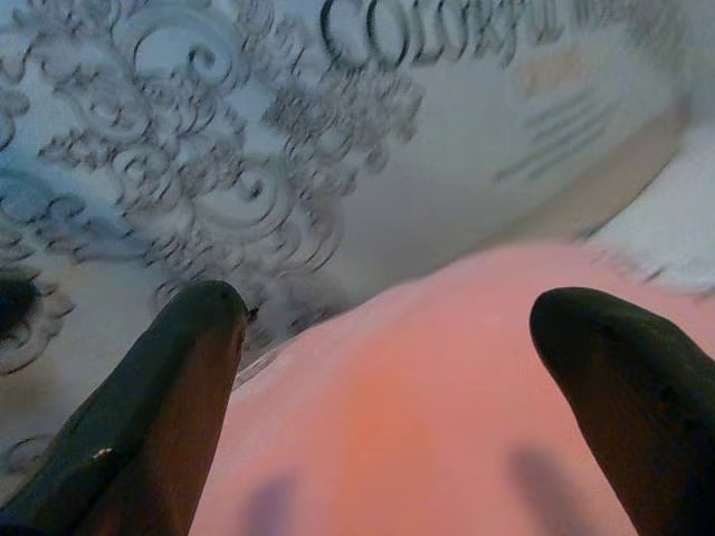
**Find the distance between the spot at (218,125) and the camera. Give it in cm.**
28.6

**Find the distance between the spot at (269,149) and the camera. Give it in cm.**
31.0

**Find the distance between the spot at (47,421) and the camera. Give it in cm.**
22.7

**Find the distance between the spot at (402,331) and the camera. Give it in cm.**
22.9

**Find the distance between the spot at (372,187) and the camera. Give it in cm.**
37.4

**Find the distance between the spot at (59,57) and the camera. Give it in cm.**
23.0

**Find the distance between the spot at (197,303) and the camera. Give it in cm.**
8.5

